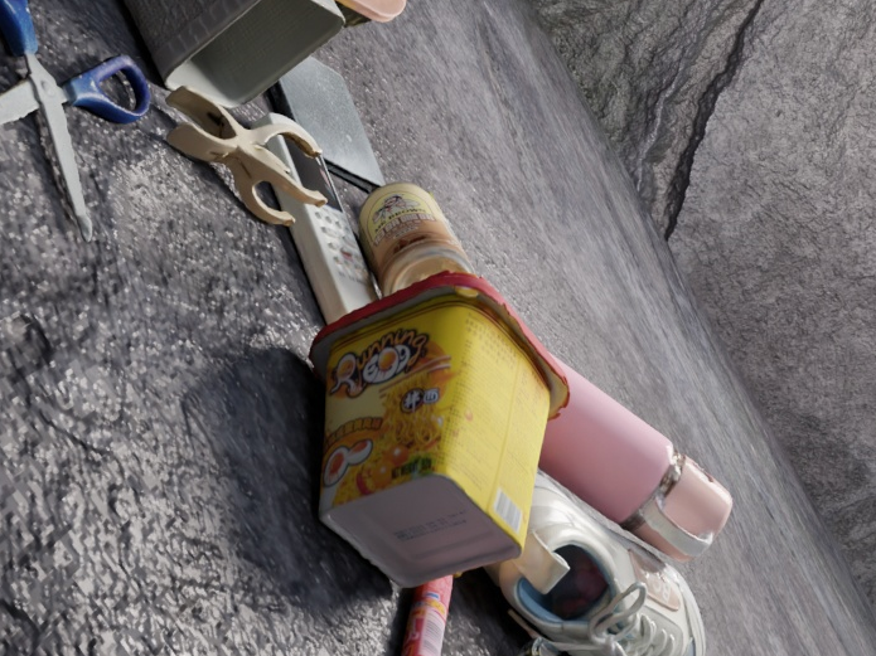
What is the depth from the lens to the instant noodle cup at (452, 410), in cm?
58.6
